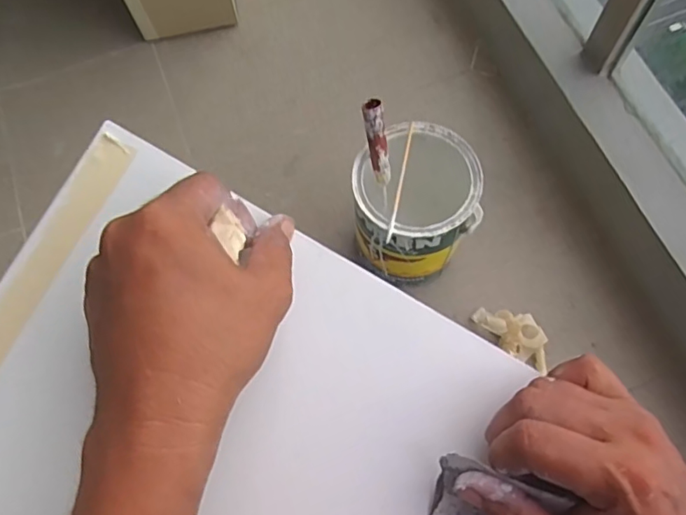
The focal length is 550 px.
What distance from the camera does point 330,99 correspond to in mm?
985

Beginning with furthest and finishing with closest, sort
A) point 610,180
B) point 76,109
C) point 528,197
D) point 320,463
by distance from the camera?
point 76,109 → point 528,197 → point 610,180 → point 320,463

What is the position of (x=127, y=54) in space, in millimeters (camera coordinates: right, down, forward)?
(-410, -387, 1042)

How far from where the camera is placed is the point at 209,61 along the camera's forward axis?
3.399 ft

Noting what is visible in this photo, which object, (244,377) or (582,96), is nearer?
(244,377)

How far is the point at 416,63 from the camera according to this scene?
3.341 ft

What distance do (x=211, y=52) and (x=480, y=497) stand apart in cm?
97.9

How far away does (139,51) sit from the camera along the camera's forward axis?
1.043 metres

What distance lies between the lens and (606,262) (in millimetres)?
849

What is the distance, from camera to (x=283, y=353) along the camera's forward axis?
12.27 inches

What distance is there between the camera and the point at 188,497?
0.694ft

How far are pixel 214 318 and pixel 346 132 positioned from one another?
2.502ft

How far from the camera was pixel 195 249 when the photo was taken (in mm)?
235

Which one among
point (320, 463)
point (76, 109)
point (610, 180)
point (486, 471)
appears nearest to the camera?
point (486, 471)

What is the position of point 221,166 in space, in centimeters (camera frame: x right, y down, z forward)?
(-21.3, -15.9, 96.2)

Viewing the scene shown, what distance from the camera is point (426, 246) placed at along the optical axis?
705 millimetres

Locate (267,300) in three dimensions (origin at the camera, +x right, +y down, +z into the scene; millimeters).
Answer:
(-35, 20, 249)

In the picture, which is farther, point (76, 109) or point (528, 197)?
point (76, 109)

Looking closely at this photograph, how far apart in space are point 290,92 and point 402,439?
0.810 meters

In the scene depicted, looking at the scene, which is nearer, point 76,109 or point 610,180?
point 610,180

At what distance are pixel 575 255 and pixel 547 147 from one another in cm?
18.6

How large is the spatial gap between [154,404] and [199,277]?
54 millimetres

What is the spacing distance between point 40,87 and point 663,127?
3.523 ft
